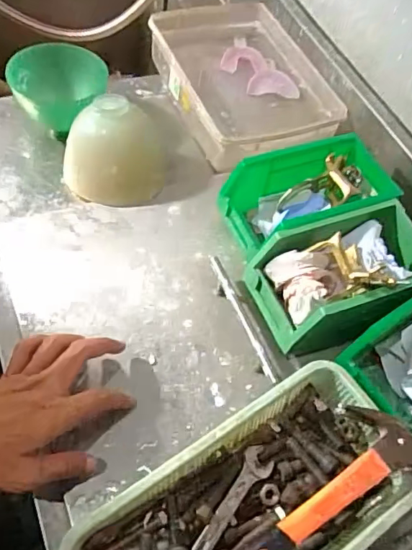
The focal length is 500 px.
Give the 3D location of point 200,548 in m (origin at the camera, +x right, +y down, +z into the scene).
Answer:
(-0.004, 0.214, 0.391)

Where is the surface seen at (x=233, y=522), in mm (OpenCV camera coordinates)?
(23, 202, 407)

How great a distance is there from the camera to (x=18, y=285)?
0.540 m

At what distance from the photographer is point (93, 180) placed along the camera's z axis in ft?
1.948

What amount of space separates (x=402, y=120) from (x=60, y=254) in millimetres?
436

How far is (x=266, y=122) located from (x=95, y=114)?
0.257 meters

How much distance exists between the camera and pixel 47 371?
1.361 feet

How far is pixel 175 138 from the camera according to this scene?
0.648m

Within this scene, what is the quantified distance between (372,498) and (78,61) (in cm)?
56.4

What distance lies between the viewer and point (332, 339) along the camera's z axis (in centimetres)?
50.8

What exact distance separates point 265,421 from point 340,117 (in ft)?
1.334

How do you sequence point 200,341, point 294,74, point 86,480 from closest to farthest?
point 86,480 < point 200,341 < point 294,74

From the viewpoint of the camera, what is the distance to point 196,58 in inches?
31.62

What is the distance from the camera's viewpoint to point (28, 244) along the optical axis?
0.565 metres

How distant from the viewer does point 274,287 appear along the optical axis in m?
0.524

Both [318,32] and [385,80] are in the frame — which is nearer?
[385,80]

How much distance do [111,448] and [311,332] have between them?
0.219m

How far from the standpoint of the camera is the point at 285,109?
0.713m

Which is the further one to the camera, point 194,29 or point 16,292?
point 194,29

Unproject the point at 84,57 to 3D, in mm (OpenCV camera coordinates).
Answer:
(-146, -262, 614)

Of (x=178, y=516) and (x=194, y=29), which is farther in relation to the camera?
(x=194, y=29)

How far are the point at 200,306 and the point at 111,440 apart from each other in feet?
0.538

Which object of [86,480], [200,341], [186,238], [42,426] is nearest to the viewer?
[42,426]
